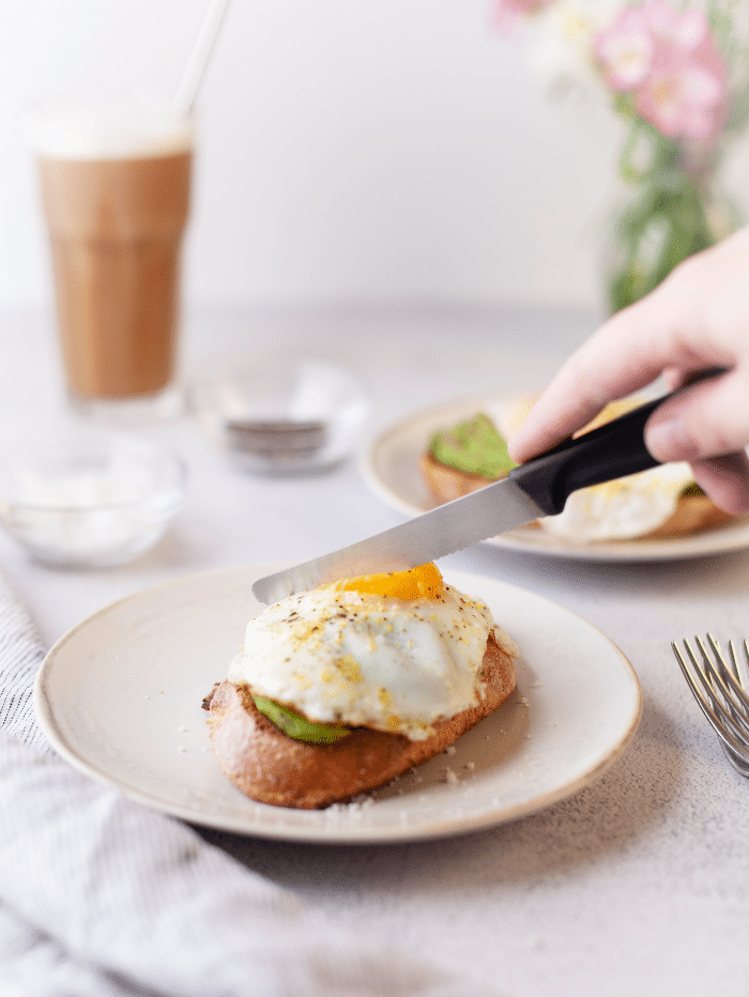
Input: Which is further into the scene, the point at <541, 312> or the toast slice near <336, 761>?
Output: The point at <541, 312>.
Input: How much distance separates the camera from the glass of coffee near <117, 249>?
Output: 874 mm.
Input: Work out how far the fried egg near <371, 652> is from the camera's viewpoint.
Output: 516 mm.
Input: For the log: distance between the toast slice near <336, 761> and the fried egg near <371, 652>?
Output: 41 mm.
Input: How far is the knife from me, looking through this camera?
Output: 543 mm.
